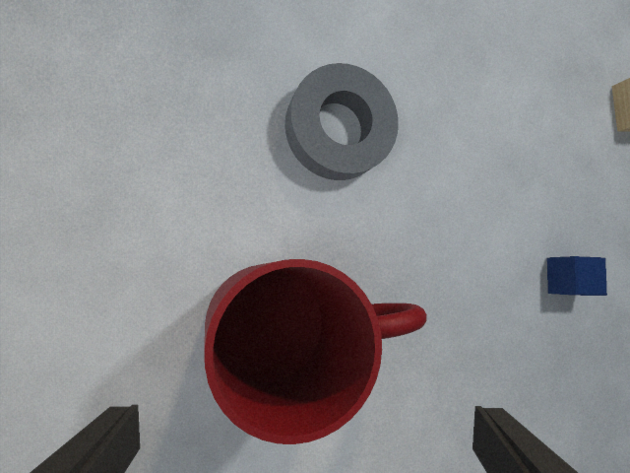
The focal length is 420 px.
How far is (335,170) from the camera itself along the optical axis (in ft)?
0.780

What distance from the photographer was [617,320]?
0.989 feet

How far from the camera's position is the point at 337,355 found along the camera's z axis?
207mm

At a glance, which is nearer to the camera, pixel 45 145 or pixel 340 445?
pixel 45 145

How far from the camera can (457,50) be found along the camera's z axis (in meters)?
0.287

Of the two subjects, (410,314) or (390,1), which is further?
(390,1)

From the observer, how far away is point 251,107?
24.8 cm

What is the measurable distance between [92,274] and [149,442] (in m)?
0.092

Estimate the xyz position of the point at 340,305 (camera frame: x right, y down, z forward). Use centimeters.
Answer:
(1.2, 3.3, 20.1)

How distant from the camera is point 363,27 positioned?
0.271 meters

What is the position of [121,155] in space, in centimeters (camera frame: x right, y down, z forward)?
(-10.4, -4.4, 22.8)

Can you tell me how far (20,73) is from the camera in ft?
0.720

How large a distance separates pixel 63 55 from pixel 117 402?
0.185m

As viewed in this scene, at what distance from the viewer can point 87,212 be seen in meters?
0.222

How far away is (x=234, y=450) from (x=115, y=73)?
8.48 inches

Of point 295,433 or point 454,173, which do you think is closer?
point 295,433

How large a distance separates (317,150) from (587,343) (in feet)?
0.758

